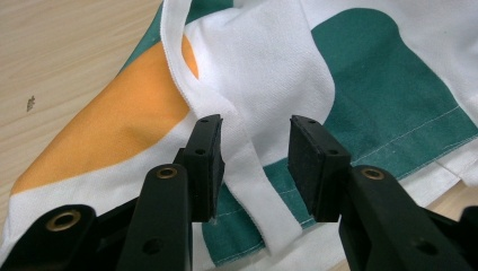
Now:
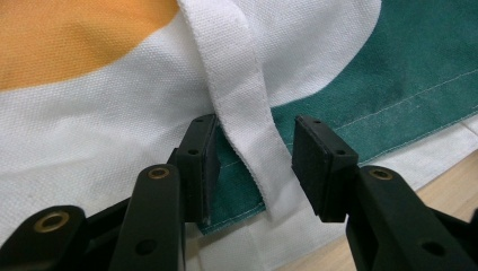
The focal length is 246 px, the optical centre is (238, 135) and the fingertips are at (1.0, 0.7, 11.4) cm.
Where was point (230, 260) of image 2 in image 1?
out of view
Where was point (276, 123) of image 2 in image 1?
[269, 177]
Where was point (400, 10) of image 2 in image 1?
[361, 81]
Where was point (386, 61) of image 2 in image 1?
[351, 122]
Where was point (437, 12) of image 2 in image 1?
[395, 76]
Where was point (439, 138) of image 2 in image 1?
[419, 178]
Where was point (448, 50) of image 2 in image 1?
[410, 104]
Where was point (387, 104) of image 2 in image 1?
[364, 153]
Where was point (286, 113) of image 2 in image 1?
[278, 169]
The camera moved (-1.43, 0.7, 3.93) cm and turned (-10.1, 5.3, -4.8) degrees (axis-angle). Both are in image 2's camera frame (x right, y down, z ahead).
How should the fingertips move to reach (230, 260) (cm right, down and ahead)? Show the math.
Match in image 1: out of view, so can't triangulate
Depth ≈ 12.4 cm
Right of the camera = (x − centre x) × depth ÷ focal length = (230 − 238) × 12.4 ÷ 246 = -0.4 cm
Down from the camera = (y − centre y) × depth ÷ focal length = (260 − 135) × 12.4 ÷ 246 = 6.3 cm
From the fingertips = (right, down, depth) − fingertips = (-0.4, 6.3, 12.4) − (1.0, 0.7, 11.4) = (-1.4, 5.6, 1.0) cm
If I closed now, would that point be between the fingertips? no
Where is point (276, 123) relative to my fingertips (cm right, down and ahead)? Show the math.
Match in image 1: (269, 177)
Lens distortion: small
Corrected for the turn = (269, 177) rotated by (10.1, -5.3, 4.8) degrees = (244, 135)
Parallax in x = 244 − 276 = -32 px
Pixels from centre = 244 − 238 = 6 px
Depth = (focal length × move right − pixels from centre × move ahead) ÷ parallax = (246 × (-1.43) − 6 × 3.93) ÷ (-32) = (-351.78 − 23.58) ÷ (-32) = -375.36 ÷ (-32) = 11.7 cm
Right of the camera = (x − centre x) × depth ÷ focal length = (276 − 238) × 11.7 ÷ 246 = 1.8 cm
Down from the camera = (y − centre y) × depth ÷ focal length = (123 − 135) × 11.7 ÷ 246 = -0.6 cm
From the fingertips = (right, down, depth) − fingertips = (1.8, -0.6, 11.7) − (1.0, 0.7, 11.4) = (0.8, -1.3, 0.3) cm
If I closed now, would that point be between the fingertips? maybe
